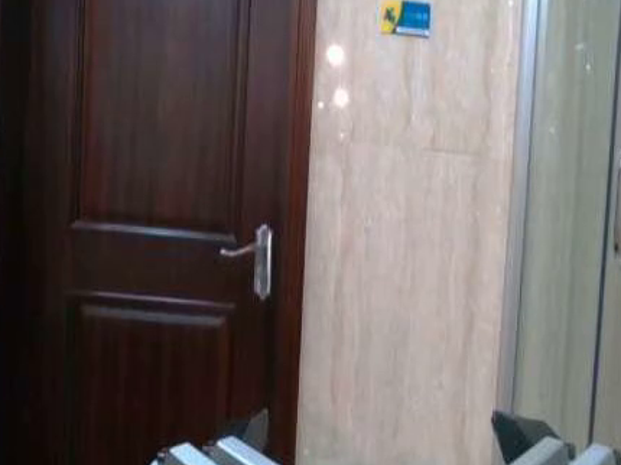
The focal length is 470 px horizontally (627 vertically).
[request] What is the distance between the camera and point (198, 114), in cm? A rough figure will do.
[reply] about 131 cm
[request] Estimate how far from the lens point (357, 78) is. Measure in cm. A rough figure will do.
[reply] about 119 cm
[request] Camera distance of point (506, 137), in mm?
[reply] about 1165 mm
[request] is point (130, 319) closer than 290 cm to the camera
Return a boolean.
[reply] true
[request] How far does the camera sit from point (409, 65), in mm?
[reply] about 1180 mm
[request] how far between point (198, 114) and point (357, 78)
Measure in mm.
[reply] about 438 mm
